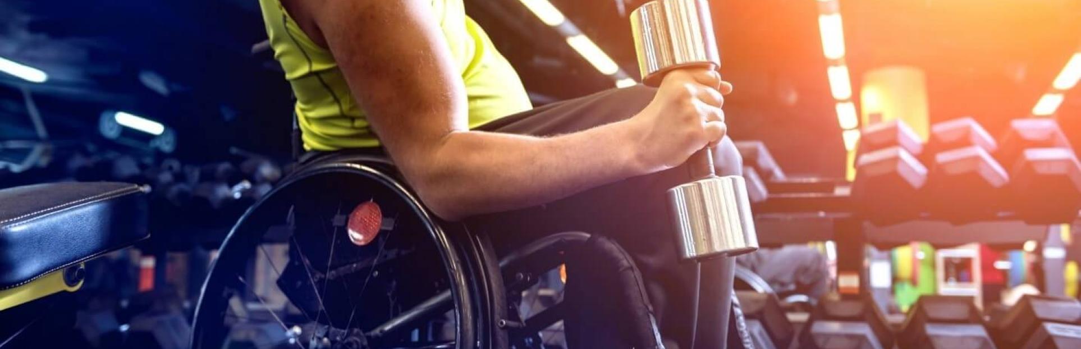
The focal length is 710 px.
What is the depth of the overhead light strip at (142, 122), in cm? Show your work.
Endpoints: (113, 115), (164, 131)
True span ≈ 27.9 cm
Span in pixels = √((164 − 113)² + (131 − 115)²) = 53 px
Depth = focal length × true span ÷ span in pixels = 710 × 27.9 ÷ 53 = 373.8 cm
